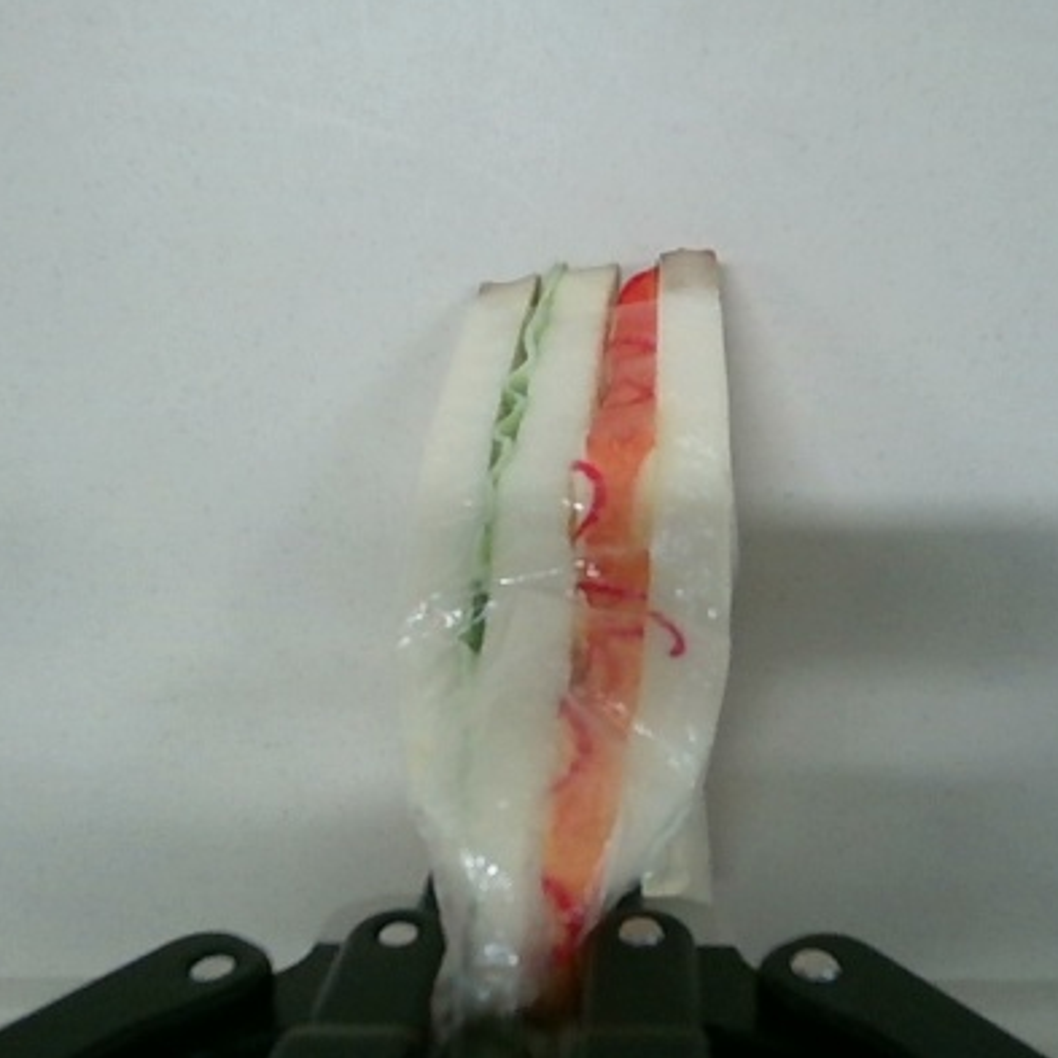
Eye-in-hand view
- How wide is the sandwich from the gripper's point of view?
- 1.8 inches
